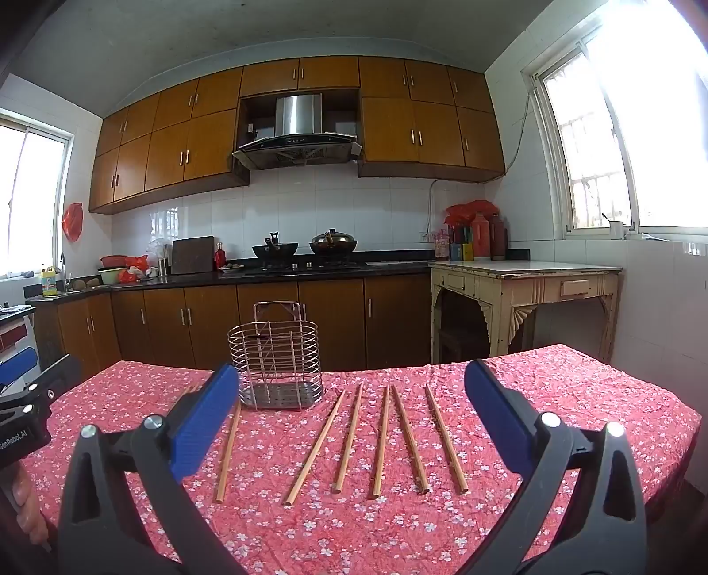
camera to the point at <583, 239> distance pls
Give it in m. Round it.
Somewhere near 1.07 m.
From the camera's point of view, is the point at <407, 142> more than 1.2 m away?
Yes
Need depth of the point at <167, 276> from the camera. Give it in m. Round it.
Close to 1.82 m.
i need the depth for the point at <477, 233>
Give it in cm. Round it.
Roughly 175 cm from the viewpoint.
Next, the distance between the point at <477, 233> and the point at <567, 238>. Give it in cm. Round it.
~65 cm
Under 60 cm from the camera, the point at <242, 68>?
No
